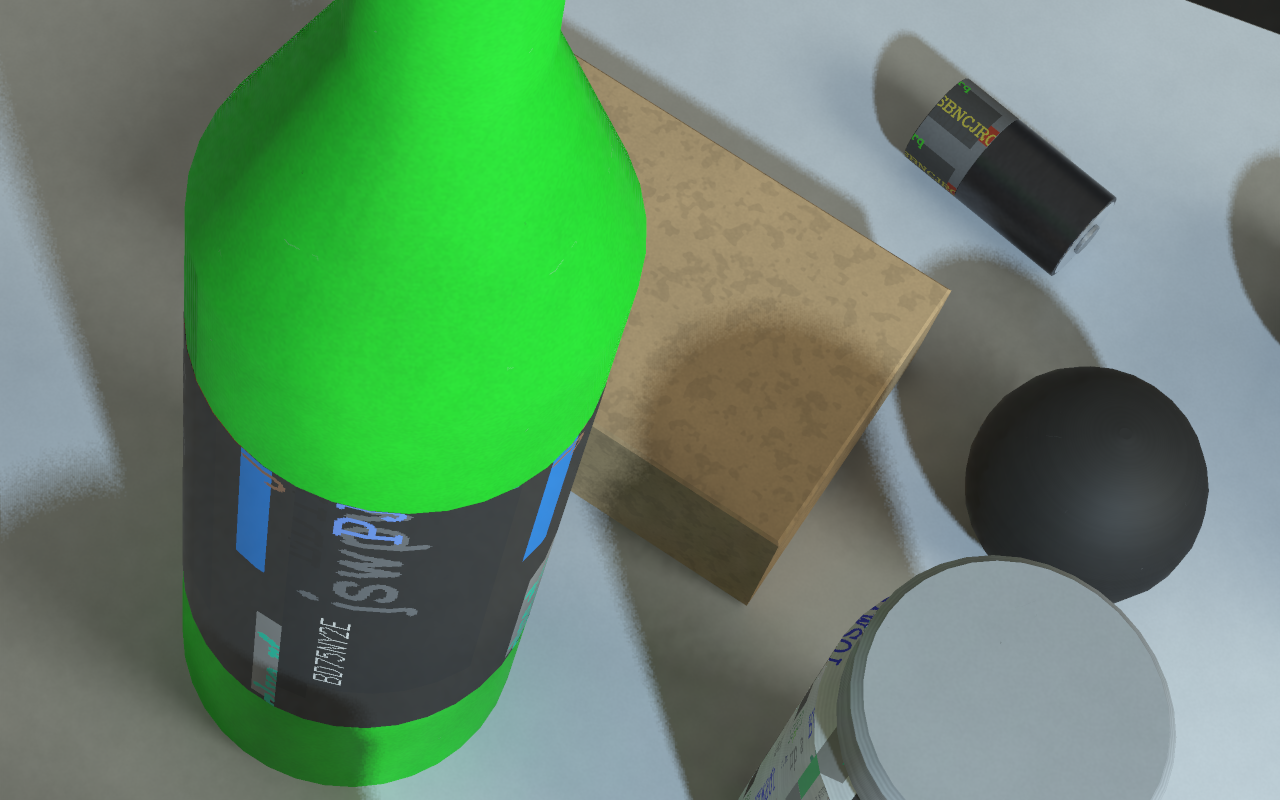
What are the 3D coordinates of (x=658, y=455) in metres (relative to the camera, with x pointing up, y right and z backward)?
(-0.013, 0.004, -0.564)

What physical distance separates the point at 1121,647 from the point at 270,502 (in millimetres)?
164

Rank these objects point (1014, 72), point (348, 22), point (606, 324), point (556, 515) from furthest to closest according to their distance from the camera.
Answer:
point (1014, 72) → point (556, 515) → point (606, 324) → point (348, 22)

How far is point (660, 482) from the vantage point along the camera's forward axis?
56.7 centimetres

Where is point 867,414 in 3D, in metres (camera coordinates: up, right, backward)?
(-0.003, 0.053, -0.578)

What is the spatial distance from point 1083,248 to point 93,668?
0.27 m

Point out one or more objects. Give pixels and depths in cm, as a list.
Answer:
- battery (1009, 176): 63.1 cm

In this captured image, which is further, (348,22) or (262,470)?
(262,470)

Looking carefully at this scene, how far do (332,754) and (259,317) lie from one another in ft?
0.57

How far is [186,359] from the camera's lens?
1.425ft

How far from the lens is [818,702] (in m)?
0.48

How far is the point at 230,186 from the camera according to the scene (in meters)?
0.39

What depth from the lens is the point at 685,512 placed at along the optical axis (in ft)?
1.88

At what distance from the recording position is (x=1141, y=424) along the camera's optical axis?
566 millimetres

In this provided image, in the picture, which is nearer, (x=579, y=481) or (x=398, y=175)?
(x=398, y=175)

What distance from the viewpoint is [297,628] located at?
1.566 feet

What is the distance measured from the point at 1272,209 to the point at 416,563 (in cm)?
31.9

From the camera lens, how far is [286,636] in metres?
0.48
